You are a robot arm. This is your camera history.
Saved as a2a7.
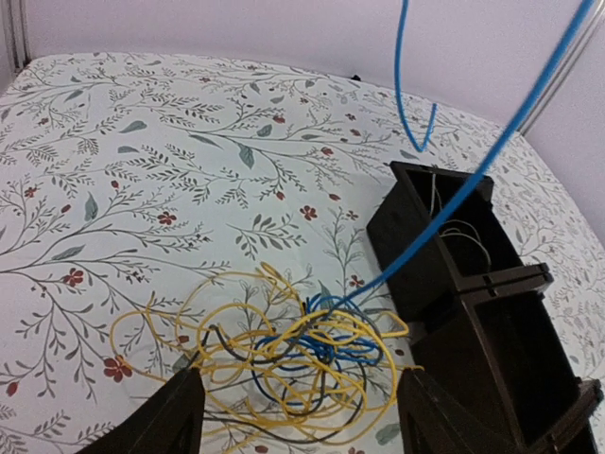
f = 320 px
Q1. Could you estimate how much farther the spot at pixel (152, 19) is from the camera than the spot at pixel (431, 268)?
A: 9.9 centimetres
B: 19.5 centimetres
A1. B

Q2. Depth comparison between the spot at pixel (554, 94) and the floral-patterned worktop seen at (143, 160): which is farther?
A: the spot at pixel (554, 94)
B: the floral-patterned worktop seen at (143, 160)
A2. A

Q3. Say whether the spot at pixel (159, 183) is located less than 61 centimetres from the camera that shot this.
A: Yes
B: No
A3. A

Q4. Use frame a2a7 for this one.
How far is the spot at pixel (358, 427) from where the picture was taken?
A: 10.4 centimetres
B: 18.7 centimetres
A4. B

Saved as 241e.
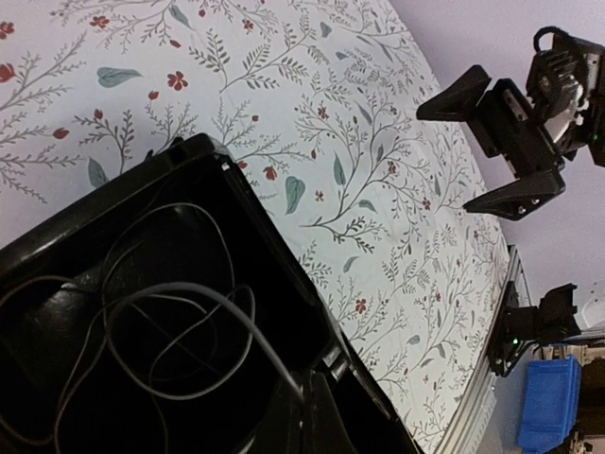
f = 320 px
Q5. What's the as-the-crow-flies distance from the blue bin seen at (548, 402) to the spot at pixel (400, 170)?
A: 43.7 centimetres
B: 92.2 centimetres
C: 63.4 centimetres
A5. C

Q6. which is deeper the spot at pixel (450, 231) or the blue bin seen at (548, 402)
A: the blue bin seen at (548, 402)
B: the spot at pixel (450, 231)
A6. A

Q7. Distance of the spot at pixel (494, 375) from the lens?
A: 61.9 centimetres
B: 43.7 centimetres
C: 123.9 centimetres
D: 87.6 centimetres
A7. B

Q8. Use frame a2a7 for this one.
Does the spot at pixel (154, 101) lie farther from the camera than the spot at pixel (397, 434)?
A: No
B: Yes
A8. B

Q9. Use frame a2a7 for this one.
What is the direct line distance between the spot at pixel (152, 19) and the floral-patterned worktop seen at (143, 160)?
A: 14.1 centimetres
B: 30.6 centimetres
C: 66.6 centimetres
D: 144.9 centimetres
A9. B

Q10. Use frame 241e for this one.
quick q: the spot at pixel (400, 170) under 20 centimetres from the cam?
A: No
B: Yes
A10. A

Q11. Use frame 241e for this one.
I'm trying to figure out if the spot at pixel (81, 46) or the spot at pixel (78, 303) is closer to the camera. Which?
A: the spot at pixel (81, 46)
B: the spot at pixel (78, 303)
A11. B

